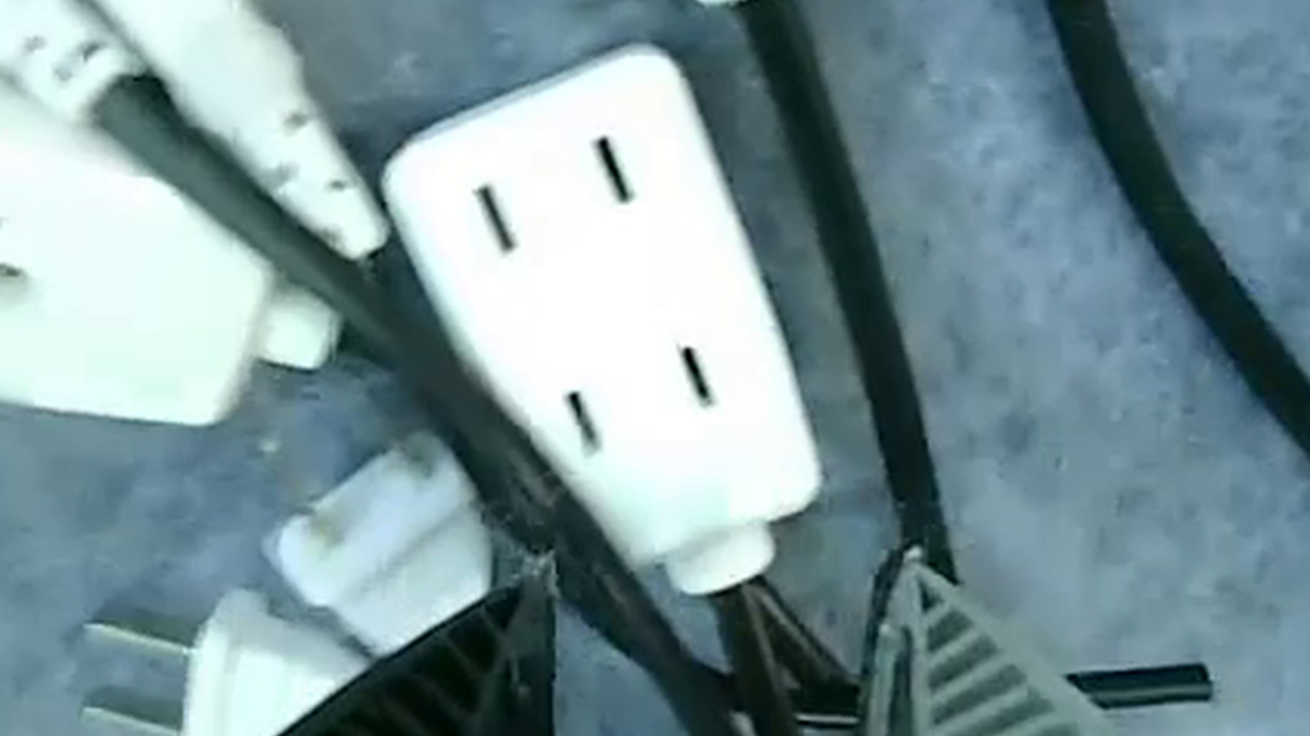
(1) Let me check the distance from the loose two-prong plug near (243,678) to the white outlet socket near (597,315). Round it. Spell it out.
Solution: seven centimetres
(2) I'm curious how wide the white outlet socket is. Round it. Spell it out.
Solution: three centimetres
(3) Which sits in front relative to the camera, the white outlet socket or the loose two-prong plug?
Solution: the white outlet socket
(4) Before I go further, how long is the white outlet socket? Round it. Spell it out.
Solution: five centimetres
